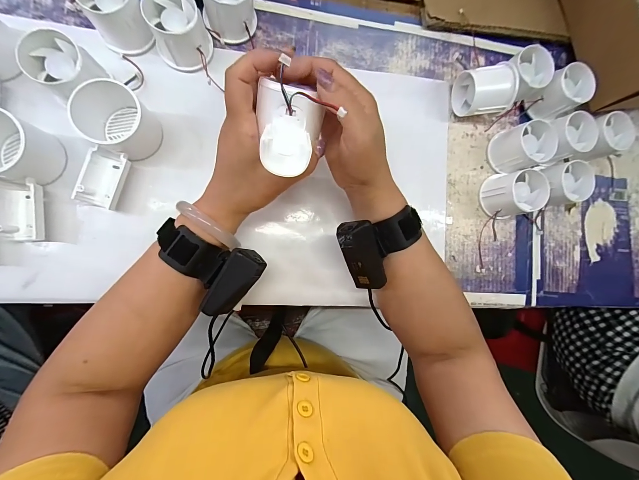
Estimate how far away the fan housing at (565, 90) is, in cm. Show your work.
Edge pixels: (526, 111), (594, 75)
Physical span ≈ 9.8 cm
Span in pixels = √((594 - 526)² + (111 - 75)²) = 77 px
Focal length ≈ 280 px
Depth = focal length × physical span / span in pixels = 280 × 9.8 / 77 = 35.6 cm
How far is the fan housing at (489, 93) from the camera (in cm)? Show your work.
Edge pixels: (451, 90), (518, 90)
Physical span ≈ 8.2 cm
Span in pixels = 518 - 451 = 67 px
Depth = focal length × physical span / span in pixels = 280 × 8.2 / 67 = 34.3 cm
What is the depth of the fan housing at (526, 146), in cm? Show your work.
Edge pixels: (486, 157), (558, 135)
Physical span ≈ 9.4 cm
Span in pixels = √((558 - 486)² + (157 - 135)²) = 75 px
Depth = focal length × physical span / span in pixels = 280 × 9.4 / 75 = 35.1 cm
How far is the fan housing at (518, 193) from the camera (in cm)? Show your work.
Edge pixels: (478, 200), (550, 187)
Physical span ≈ 9.1 cm
Span in pixels = √((550 - 478)² + (200 - 187)²) = 73 px
Depth = focal length × physical span / span in pixels = 280 × 9.1 / 73 = 34.9 cm
